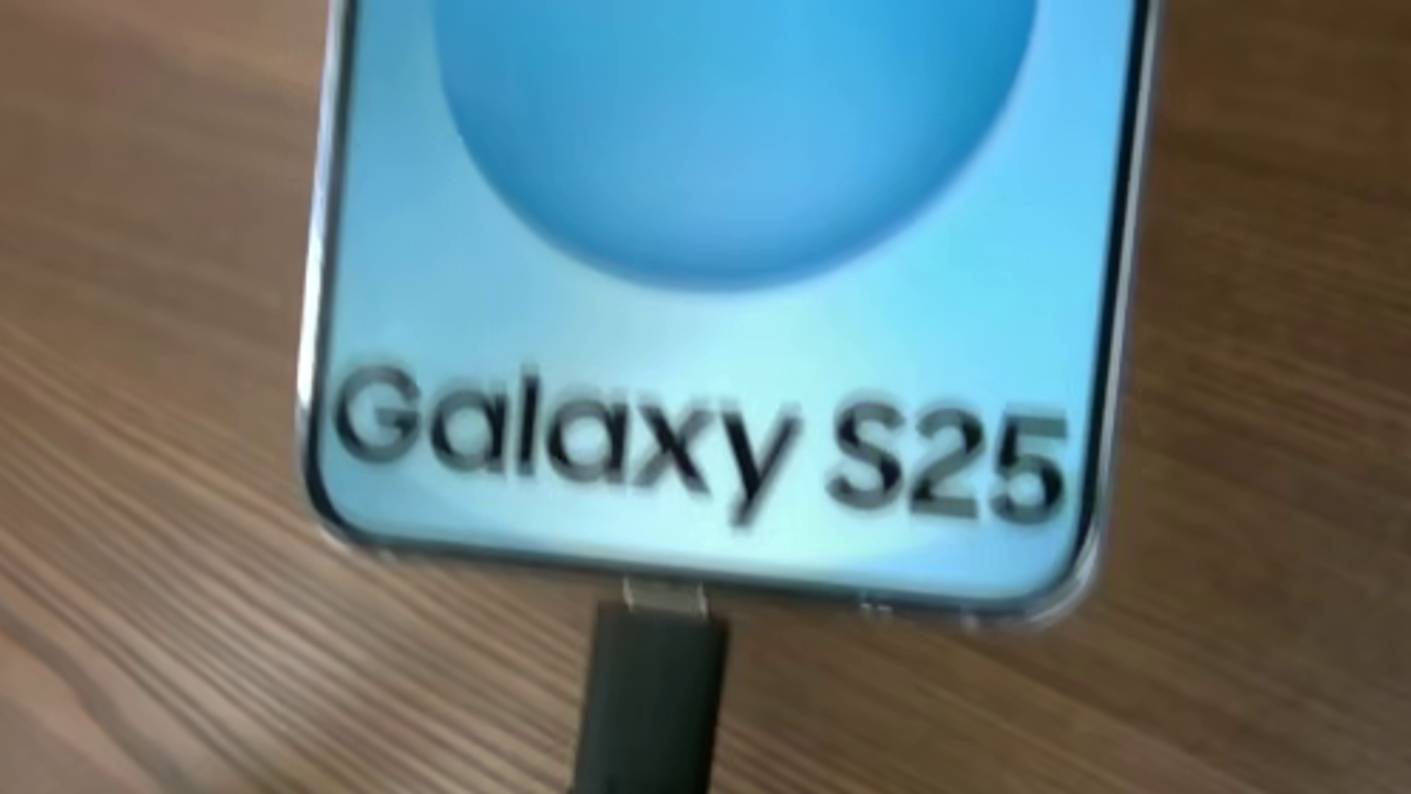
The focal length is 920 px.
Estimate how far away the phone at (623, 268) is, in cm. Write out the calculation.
True size ≈ 7.0 cm
Edges: (313, 241), (1123, 313)
Size in the image = √((1123 - 313)² + (313 - 241)²) = 813 px
Distance = focal length × true size / size in the image = 920 × 7.0 / 813 = 7.9 cm
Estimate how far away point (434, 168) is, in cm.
8.1
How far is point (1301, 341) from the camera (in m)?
0.21
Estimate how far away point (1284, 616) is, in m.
0.22
